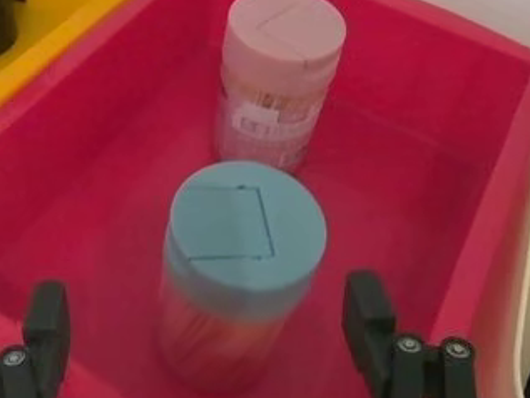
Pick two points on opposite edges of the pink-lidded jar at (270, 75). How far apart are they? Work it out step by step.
Actual size ≈ 4.5 cm
Edge pixels: (223, 66), (328, 87)
Size in the image = √((328 − 223)² + (87 − 66)²) = 107 px
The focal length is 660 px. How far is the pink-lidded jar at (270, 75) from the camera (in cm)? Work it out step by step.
Depth = focal length × actual size ÷ size in the image = 660 × 4.5 ÷ 107 = 27.8 cm
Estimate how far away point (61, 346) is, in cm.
16.0
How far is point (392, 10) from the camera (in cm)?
30.9
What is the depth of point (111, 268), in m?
0.285
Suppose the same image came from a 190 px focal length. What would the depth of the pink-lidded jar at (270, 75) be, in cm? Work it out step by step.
Depth = focal length × actual size ÷ size in the image = 190 × 4.5 ÷ 107 = 8.0 cm
